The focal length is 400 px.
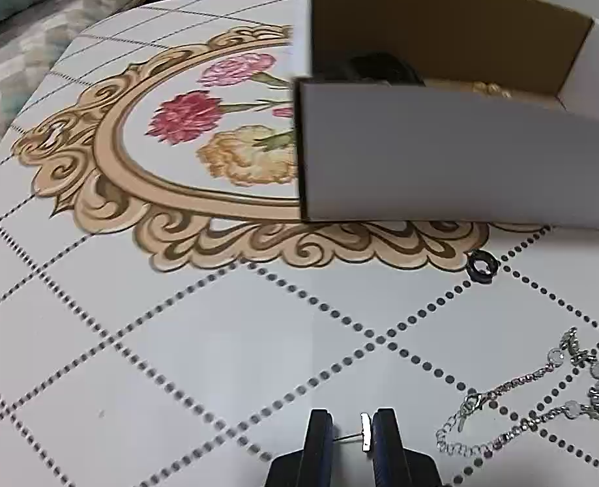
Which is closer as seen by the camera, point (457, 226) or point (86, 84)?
point (457, 226)

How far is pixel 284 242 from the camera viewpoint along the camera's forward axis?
165 millimetres

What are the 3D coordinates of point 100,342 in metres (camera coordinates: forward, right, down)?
(0.144, -0.082, 0.036)

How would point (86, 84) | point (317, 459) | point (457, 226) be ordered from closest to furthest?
point (317, 459), point (457, 226), point (86, 84)

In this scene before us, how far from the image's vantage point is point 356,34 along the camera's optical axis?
0.20 meters

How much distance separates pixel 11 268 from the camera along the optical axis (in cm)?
16.9

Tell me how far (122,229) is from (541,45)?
25.5 cm

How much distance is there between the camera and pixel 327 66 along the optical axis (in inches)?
8.74

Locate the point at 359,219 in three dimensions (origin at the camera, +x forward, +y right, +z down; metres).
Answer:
(0.167, 0.025, -0.010)

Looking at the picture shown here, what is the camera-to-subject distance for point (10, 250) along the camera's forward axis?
6.89 inches

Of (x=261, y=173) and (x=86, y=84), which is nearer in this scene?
(x=261, y=173)

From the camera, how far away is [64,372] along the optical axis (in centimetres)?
13.8

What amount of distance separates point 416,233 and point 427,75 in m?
0.12

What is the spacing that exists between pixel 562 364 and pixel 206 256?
0.15 m

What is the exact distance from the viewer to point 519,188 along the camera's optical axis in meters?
0.14

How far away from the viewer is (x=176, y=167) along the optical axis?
0.633 ft

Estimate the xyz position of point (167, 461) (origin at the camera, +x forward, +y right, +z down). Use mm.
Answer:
(118, -48, 73)

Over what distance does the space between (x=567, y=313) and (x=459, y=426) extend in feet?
0.23

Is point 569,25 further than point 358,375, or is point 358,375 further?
point 569,25

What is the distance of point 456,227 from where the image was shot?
165mm

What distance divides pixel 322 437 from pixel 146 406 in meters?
0.07

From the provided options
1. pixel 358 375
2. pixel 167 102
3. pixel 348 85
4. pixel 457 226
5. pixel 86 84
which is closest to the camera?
pixel 348 85
